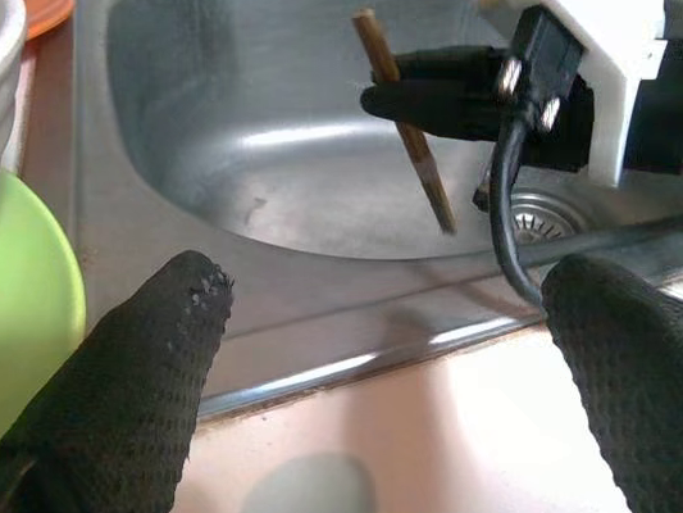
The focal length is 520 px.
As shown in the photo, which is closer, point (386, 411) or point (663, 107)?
point (386, 411)

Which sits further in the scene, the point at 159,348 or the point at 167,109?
the point at 167,109

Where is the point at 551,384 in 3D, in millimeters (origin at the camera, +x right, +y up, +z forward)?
(54, -33, 135)

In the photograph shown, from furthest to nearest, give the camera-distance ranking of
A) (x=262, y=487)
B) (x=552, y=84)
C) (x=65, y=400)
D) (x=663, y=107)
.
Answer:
(x=663, y=107) > (x=552, y=84) > (x=262, y=487) > (x=65, y=400)

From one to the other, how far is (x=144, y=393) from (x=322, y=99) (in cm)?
47.7

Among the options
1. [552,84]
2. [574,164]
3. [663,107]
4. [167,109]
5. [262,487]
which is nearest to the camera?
[262,487]

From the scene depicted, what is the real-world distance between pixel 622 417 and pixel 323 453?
66mm

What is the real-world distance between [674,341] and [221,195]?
0.43m

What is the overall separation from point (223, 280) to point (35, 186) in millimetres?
120

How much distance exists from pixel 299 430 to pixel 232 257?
0.205ft

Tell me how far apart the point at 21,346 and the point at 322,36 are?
1.383 ft

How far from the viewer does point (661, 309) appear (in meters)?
0.07

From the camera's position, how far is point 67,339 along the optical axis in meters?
0.12

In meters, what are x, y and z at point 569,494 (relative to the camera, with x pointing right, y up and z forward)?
(0.051, -0.053, 0.116)

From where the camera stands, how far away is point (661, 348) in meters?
0.07

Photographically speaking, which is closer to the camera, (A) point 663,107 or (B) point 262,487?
(B) point 262,487

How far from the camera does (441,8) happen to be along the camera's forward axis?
19.52 inches

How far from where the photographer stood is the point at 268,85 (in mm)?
480

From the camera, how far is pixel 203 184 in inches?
17.86

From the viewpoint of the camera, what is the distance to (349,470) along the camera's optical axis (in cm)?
11.7

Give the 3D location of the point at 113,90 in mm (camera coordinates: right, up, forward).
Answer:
(-113, 82, 250)

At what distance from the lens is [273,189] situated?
48.5 cm

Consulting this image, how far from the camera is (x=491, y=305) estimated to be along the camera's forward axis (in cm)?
15.1
